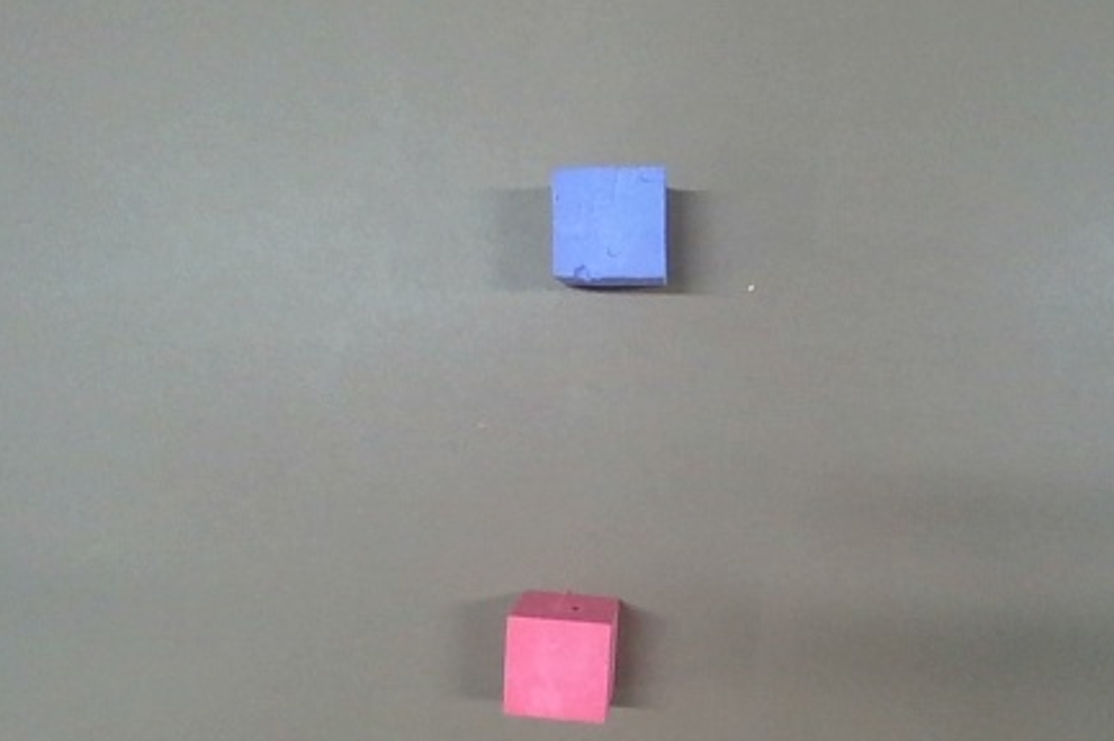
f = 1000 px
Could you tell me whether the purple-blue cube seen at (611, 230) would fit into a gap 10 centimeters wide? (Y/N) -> Y
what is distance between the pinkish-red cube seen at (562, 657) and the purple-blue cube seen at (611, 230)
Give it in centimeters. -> 23.9 centimeters
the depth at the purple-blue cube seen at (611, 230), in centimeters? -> 53.9 centimeters
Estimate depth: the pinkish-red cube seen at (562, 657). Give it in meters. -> 0.568 meters
